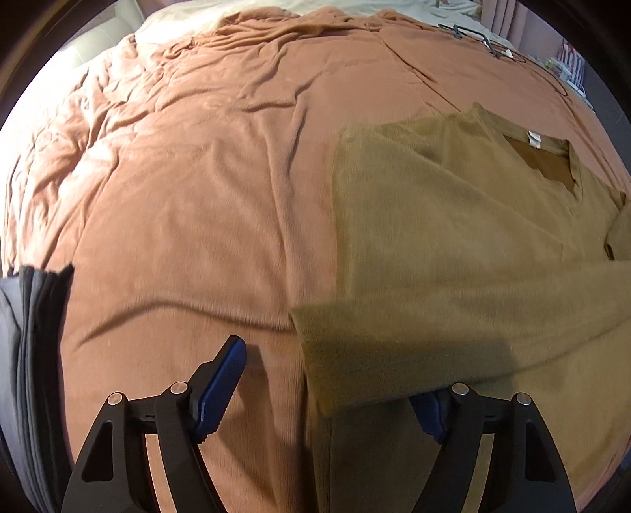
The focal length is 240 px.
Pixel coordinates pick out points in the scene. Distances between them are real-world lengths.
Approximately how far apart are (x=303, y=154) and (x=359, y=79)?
155mm

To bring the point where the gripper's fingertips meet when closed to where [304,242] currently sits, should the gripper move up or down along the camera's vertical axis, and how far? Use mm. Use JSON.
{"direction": "up", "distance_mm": 53}

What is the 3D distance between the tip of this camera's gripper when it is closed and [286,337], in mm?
18

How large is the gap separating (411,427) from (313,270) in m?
0.100

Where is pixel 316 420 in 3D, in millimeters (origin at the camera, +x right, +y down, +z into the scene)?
(0, 71, 104)

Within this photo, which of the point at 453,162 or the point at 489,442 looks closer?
the point at 489,442

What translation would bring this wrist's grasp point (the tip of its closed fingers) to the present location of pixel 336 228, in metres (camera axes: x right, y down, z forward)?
(0.012, -0.062, 0.013)

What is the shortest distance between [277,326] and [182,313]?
0.206 feet

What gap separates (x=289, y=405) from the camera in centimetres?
10.9

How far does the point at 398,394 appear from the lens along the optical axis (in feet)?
0.271

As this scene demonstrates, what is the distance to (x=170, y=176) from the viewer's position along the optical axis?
18.1 centimetres

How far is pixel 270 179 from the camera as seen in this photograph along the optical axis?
0.165m

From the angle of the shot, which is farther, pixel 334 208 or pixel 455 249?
pixel 334 208

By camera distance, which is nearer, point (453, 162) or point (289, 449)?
point (289, 449)

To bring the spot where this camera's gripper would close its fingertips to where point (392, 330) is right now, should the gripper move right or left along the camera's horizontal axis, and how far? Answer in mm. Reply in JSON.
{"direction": "right", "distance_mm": 33}

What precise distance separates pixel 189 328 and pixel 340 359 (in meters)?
0.092

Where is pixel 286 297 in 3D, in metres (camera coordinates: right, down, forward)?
(-0.016, 0.012, 0.128)

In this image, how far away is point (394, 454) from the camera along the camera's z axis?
0.092 m

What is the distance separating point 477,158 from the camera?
0.150m

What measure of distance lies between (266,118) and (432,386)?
0.245 meters

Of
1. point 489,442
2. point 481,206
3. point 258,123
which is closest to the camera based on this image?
point 489,442

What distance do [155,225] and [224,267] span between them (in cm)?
8.5

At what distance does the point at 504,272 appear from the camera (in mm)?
117

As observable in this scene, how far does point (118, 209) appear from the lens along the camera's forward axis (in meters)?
0.177

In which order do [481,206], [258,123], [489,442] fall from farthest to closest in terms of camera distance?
[258,123] → [481,206] → [489,442]

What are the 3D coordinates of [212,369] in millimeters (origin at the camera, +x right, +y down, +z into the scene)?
(-41, 37, 83)

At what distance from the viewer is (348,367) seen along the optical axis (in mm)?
94
